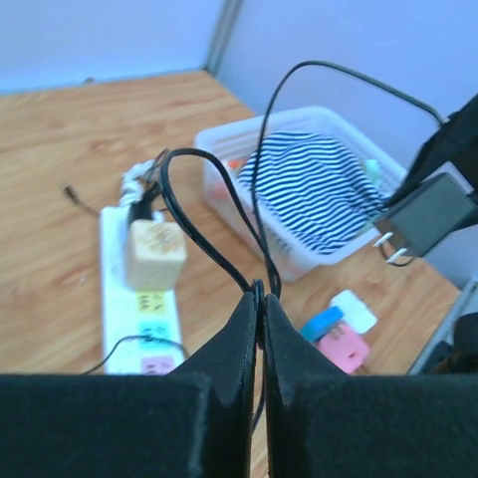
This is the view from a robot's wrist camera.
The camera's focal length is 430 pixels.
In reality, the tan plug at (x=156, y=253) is 6.1 cm wide.
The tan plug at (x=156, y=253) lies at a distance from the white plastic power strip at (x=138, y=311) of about 6.9 cm.
